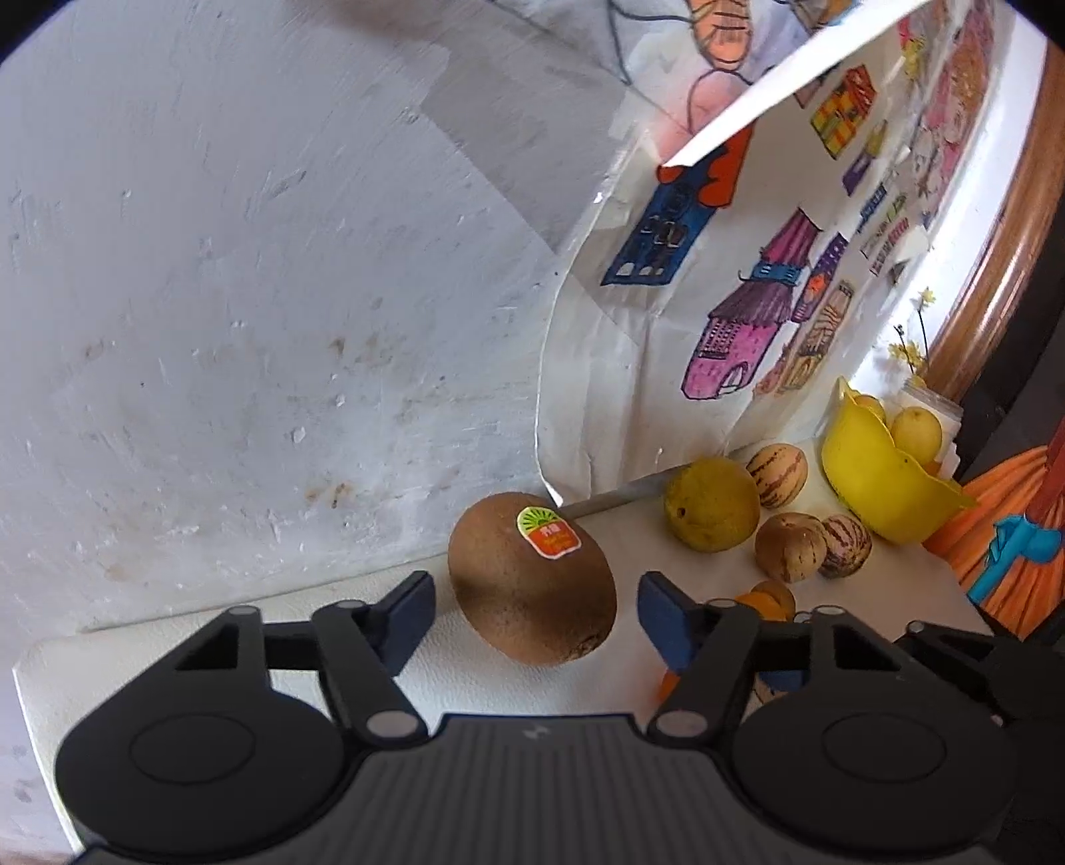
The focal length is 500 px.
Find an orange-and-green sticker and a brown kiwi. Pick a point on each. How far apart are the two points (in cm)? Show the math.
Orange-and-green sticker: at (541, 527), depth ≈ 15.3 cm
Brown kiwi: at (545, 611), depth ≈ 14.3 cm
Difference in the image plane ≈ 2.4 cm
Depth difference = 15.3 − 14.3 = 1.0 cm
Straight-line distance = √(difference in the image plane² + depth difference²) = √(2.4² + 1.0²) = 2.6 cm
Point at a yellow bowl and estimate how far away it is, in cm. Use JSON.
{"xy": [874, 478], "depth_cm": 39.9}
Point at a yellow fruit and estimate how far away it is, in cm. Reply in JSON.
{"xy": [711, 503], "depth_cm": 24.4}
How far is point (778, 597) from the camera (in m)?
0.229
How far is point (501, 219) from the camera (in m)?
0.112
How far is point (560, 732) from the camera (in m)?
0.058
